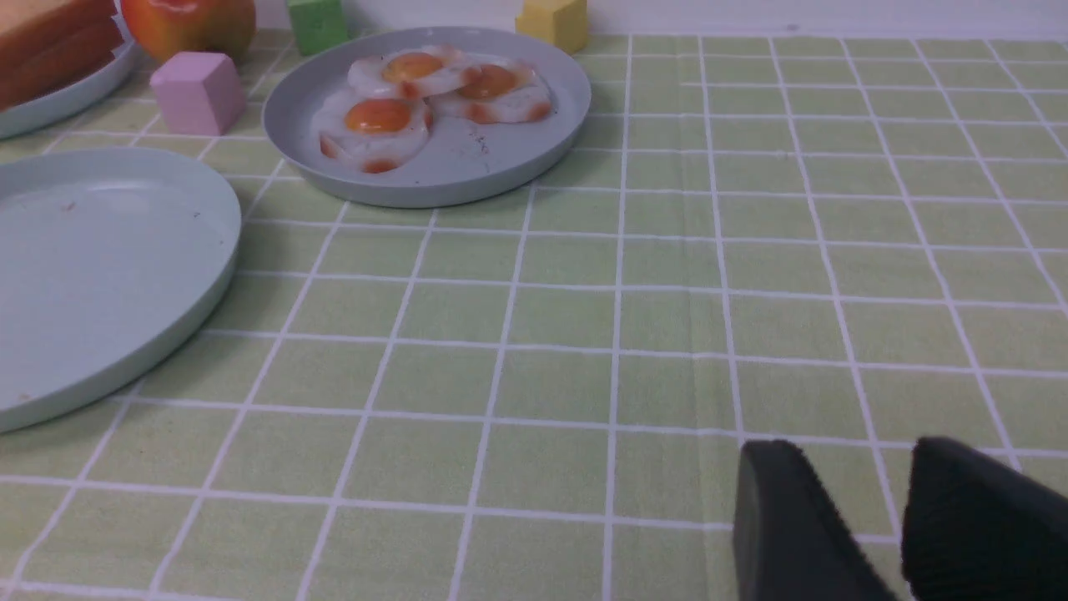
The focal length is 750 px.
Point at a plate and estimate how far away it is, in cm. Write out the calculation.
Position in the image: (476, 161)
Edge pixels: (266, 133), (590, 102)
Size in the image = √((590 - 266)² + (133 - 102)²) = 325 px
Physical size ≈ 18.2 cm
Depth = focal length × physical size / size in the image = 750 × 18.2 / 325 = 42.0 cm
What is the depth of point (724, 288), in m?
0.339
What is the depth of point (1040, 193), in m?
0.379
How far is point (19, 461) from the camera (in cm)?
28.5
